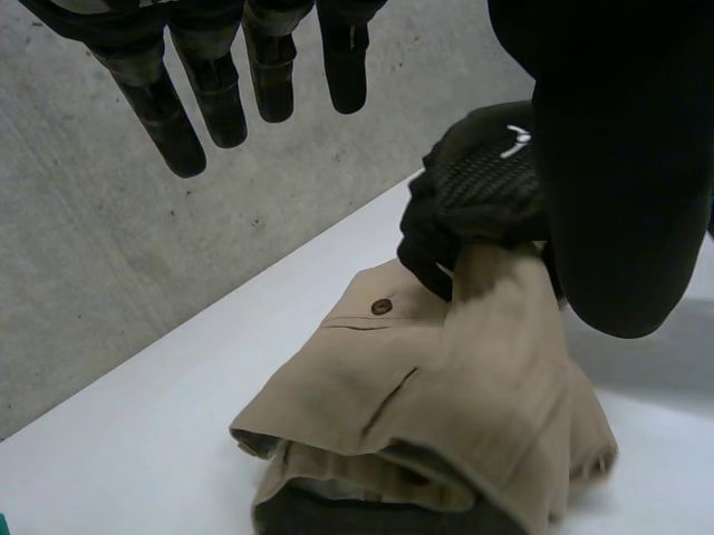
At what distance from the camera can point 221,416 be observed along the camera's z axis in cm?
38.6

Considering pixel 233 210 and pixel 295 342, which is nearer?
pixel 295 342

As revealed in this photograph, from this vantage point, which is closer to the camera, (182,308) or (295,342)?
(295,342)

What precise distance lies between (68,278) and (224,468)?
408mm

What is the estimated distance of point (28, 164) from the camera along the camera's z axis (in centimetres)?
54.3

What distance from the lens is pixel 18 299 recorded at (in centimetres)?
54.8

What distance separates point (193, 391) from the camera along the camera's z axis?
1.473 ft

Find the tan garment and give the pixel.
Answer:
(446,390)

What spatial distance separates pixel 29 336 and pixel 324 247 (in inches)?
16.48

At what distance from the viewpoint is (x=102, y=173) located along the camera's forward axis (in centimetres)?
59.1

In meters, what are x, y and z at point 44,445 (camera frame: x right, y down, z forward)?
(-0.353, 0.196, 0.487)

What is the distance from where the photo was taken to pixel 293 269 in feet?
2.227

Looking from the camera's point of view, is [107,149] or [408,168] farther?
[408,168]

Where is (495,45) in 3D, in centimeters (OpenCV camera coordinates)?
(33.4, -54.9, 105.3)

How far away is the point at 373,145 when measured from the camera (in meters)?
0.860

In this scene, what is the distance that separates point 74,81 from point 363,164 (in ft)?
1.562

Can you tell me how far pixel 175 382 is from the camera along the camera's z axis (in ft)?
1.595

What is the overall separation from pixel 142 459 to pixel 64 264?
33.0cm
